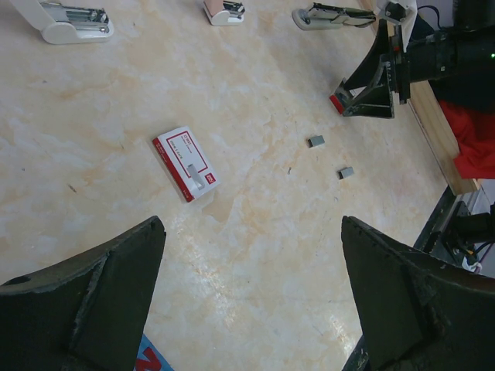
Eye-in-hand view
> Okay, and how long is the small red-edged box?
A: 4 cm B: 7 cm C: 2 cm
B
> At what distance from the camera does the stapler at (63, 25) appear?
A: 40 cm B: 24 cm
B
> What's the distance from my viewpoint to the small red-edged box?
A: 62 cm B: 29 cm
B
